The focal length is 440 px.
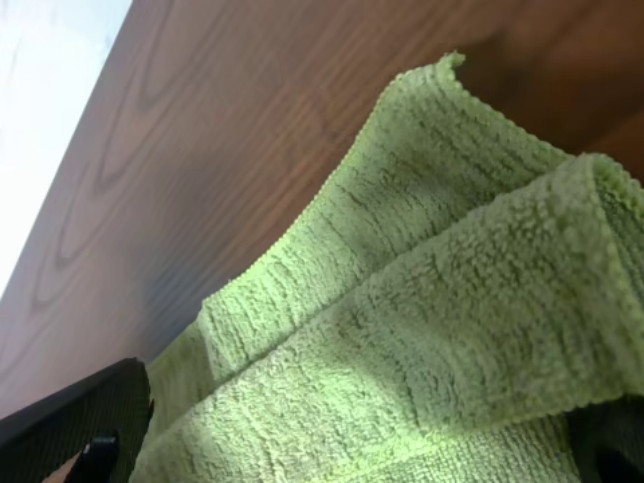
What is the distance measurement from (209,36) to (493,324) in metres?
0.229

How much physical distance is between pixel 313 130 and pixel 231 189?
6.1cm

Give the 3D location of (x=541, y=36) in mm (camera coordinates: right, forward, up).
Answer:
(56, 106, 53)

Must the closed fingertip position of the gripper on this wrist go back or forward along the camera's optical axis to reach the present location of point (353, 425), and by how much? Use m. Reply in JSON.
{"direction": "forward", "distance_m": 0.028}

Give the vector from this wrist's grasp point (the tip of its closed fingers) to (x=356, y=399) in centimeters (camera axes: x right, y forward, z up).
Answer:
(0.2, 2.7, -1.0)

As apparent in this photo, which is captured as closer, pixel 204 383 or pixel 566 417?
pixel 566 417

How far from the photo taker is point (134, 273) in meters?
0.292

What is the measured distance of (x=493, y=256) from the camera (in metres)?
0.091

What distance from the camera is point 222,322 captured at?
184 millimetres

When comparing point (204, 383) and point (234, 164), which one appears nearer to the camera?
point (204, 383)

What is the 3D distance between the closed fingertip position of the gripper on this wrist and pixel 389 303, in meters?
0.027

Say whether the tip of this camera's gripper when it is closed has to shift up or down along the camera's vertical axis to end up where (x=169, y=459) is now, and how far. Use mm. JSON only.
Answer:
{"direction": "down", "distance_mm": 52}

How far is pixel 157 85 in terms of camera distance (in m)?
0.300

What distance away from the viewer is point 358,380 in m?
0.121

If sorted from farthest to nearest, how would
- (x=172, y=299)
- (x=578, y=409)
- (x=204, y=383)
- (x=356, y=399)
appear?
1. (x=172, y=299)
2. (x=204, y=383)
3. (x=356, y=399)
4. (x=578, y=409)

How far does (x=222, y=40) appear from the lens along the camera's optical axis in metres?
0.239

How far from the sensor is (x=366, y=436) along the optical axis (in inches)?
4.68

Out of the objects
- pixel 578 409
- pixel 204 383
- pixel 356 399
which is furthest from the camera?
pixel 204 383

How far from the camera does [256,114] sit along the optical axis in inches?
8.03

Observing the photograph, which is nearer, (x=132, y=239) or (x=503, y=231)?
(x=503, y=231)

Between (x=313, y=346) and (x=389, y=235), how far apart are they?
0.134 ft

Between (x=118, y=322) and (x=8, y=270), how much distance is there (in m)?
0.405

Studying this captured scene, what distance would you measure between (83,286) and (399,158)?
13.13 inches

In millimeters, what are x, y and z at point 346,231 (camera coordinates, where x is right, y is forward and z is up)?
(8, 139, 3)

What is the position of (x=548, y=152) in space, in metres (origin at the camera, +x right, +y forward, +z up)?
(0.052, 0.095, 0.020)

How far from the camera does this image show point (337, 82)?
16.4 centimetres

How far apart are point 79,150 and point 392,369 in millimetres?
421
